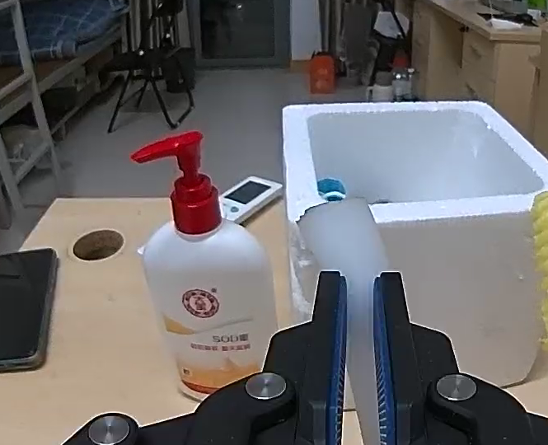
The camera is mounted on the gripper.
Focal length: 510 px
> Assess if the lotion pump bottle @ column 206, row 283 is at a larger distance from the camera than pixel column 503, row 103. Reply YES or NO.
NO
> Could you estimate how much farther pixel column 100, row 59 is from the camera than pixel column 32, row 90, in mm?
1314mm
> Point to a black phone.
column 14, row 311
